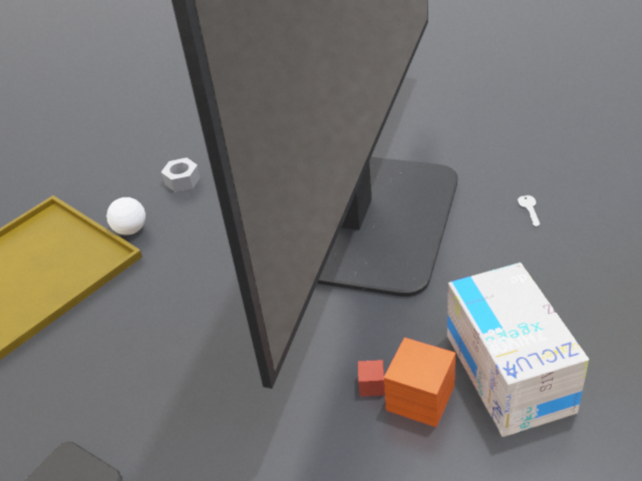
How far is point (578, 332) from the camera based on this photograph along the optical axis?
2.455 feet

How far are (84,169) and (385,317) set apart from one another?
47.4cm

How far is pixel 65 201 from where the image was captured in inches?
38.53

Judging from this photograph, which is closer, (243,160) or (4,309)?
(243,160)

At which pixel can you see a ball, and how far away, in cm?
[125, 215], 89.1 cm

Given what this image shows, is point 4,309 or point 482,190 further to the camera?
point 482,190

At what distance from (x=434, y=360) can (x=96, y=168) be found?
55.8cm

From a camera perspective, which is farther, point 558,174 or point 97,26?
point 97,26

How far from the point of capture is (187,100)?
1.130 metres

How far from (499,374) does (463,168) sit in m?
0.374

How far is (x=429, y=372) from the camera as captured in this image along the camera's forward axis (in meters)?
0.671

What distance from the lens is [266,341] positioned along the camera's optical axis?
59.3cm

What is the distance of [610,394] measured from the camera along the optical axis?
693 millimetres

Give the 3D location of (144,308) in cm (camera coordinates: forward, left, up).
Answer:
(82.9, 18.5, -7.1)

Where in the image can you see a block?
(419, 382)

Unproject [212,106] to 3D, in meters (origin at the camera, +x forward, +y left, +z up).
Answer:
(0.450, 0.062, 0.077)

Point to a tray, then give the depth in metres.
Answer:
(24, 277), 0.878 metres

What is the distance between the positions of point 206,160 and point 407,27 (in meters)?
0.306

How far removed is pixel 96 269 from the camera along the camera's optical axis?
877mm

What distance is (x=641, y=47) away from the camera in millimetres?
1124
